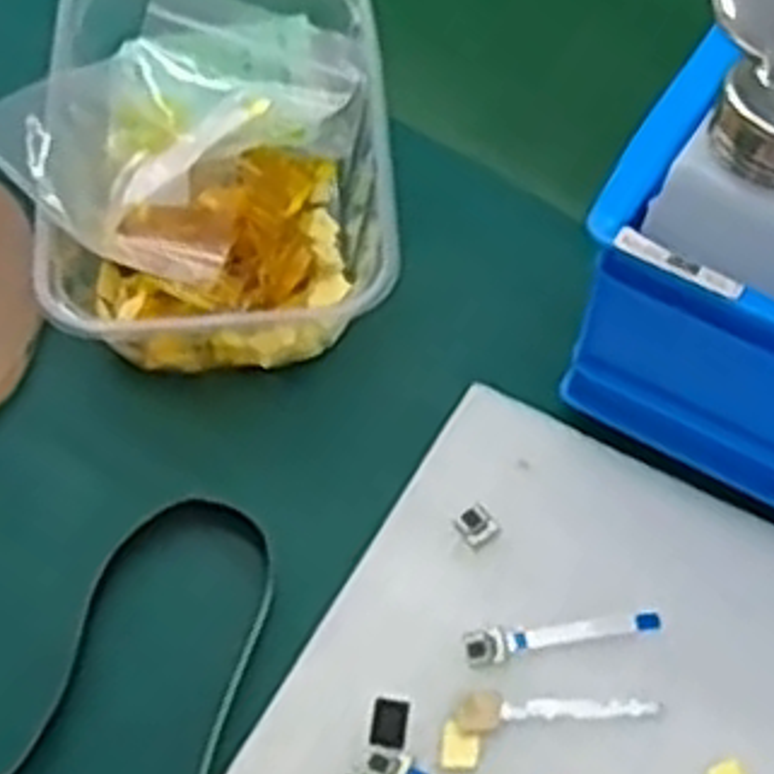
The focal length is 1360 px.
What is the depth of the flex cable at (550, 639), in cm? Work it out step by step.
Opposite edges: (464, 650), (662, 628)
Actual span ≈ 6.0 cm
Apparent span = √((662 − 464)² + (650 − 628)²) = 199 px
Depth = focal length × actual span ÷ apparent span = 1360 × 6.0 ÷ 199 = 41.0 cm
